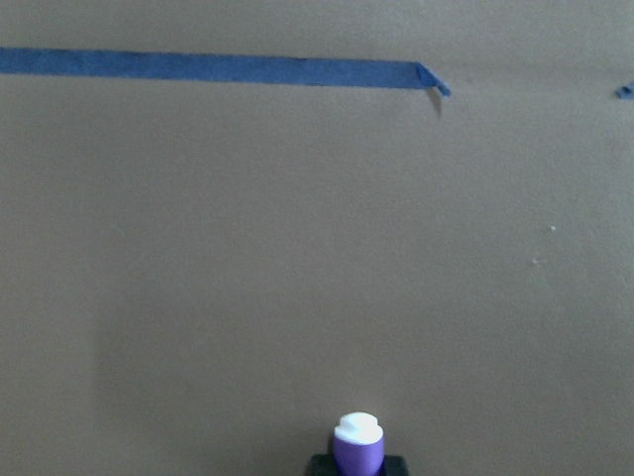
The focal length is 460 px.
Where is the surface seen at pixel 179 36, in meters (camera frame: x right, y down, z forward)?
(-0.051, -0.074, 0.168)

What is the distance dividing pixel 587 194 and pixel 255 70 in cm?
12.7

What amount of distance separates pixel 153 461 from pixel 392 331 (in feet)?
0.310

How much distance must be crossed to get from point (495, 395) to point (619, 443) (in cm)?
4.5

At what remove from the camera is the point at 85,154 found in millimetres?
166

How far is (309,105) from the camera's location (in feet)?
0.544

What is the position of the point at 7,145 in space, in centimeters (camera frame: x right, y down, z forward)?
(-11.4, -3.3, 16.7)

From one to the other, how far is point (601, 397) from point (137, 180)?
0.589ft

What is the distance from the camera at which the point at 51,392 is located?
16.1 centimetres

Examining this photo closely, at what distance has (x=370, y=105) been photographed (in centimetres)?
16.5

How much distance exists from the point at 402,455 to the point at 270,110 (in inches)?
5.10

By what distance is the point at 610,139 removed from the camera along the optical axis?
162 mm

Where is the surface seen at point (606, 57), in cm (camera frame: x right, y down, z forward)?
(10.4, -6.5, 16.4)

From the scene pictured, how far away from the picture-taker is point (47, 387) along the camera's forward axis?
16.1 cm

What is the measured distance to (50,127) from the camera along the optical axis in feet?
0.548

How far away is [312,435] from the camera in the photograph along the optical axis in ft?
0.519

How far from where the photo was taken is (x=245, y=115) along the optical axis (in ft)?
0.545

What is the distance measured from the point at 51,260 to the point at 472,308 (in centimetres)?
15.0
